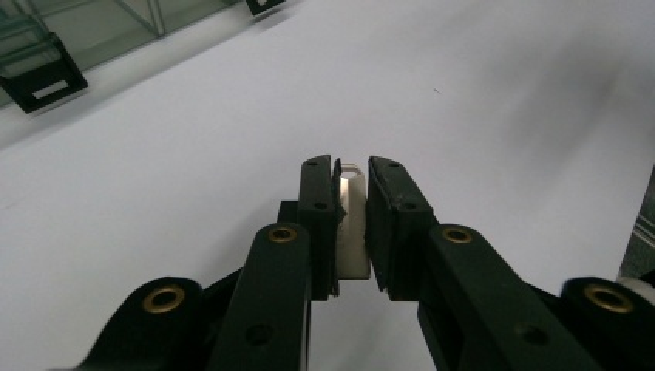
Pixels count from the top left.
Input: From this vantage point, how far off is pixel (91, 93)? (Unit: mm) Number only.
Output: 154
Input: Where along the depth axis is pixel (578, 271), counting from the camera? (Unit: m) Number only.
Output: 0.151
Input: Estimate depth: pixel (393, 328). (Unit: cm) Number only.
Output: 12.5
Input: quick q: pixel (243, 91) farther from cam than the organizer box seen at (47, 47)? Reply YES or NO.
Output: YES
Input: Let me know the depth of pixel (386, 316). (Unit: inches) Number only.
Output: 5.0
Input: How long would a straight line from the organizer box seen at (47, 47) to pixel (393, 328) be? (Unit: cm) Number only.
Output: 17.3
